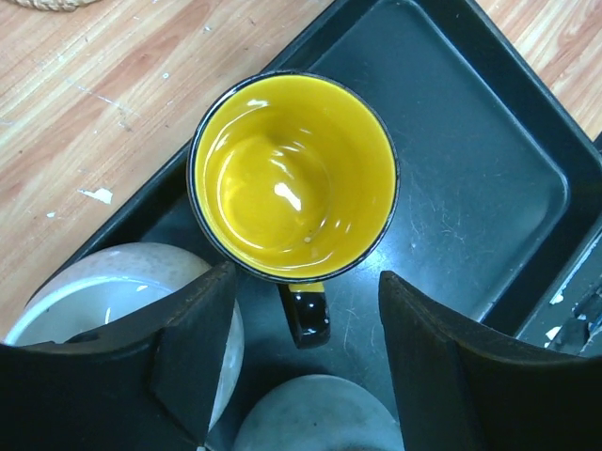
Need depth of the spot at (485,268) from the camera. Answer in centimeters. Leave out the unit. 26.8
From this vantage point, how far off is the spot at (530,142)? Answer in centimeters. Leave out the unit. 27.7
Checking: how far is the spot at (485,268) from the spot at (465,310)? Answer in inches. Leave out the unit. 1.4
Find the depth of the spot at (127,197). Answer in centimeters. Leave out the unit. 21.4
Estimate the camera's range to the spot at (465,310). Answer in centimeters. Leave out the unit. 26.3
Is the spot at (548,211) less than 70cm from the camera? yes
